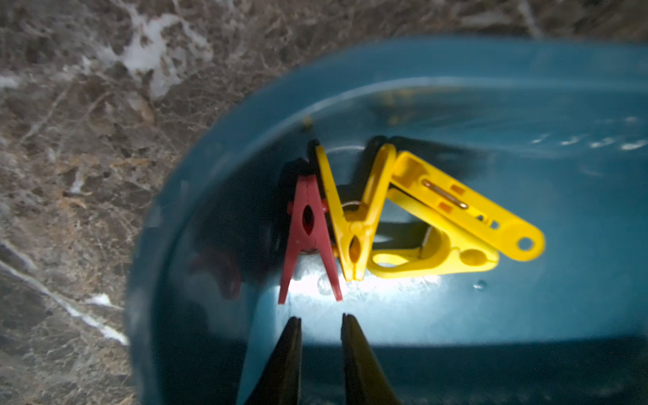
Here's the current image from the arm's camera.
- How far does the storage box at (456, 333) lie from the point of view of this shot?
A: 247 mm
B: 123 mm
C: 174 mm
D: 349 mm
- B
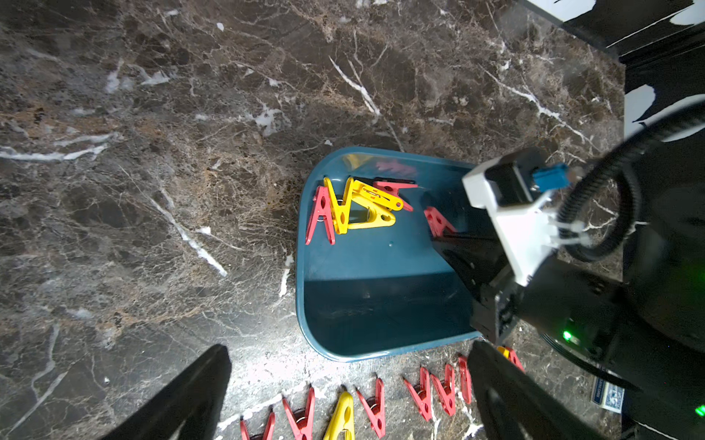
- How far does pixel (566, 70) lie from the point of view of this shot?
A: 149 mm
B: 438 mm
C: 87 mm
D: 256 mm
- B
